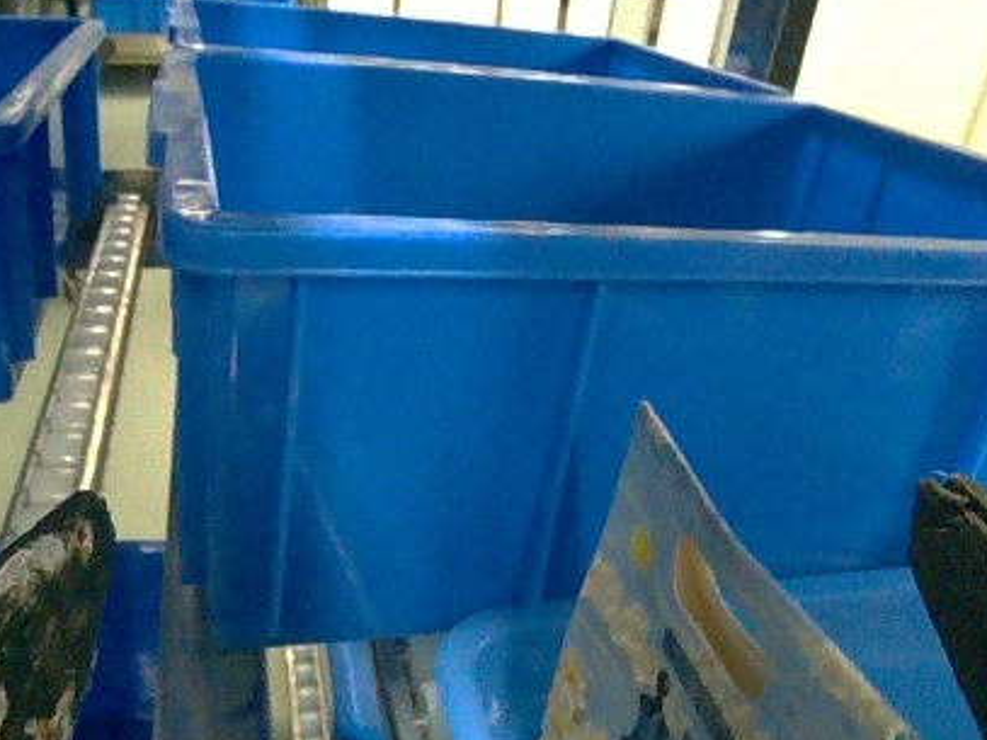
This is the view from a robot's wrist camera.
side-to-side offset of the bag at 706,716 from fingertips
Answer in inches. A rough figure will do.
right by 2
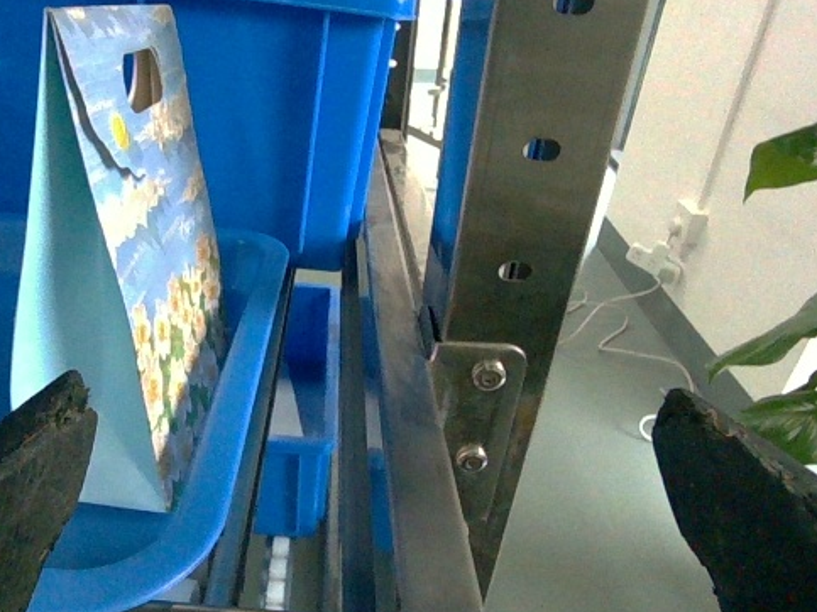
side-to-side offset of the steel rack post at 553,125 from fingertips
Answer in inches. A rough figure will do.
right by 3
